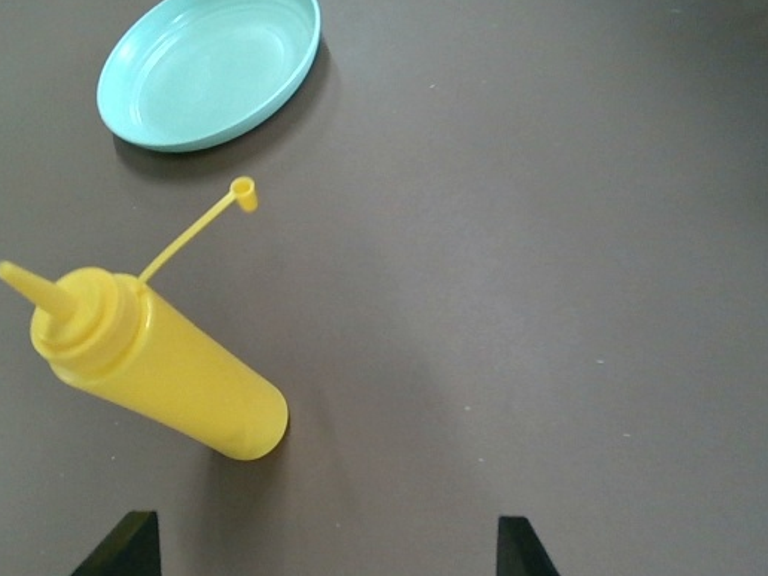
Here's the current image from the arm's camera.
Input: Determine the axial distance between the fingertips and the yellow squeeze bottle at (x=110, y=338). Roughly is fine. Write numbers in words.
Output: five centimetres
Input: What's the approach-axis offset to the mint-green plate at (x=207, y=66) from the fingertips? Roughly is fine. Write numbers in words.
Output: thirty-five centimetres
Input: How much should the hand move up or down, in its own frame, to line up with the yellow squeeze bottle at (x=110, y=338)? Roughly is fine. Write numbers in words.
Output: up: five centimetres
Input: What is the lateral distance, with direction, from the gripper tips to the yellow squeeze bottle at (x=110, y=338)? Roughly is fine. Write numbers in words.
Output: left: eight centimetres
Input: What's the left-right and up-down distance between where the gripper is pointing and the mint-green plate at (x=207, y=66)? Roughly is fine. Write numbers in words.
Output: left: thirteen centimetres / up: twenty-three centimetres
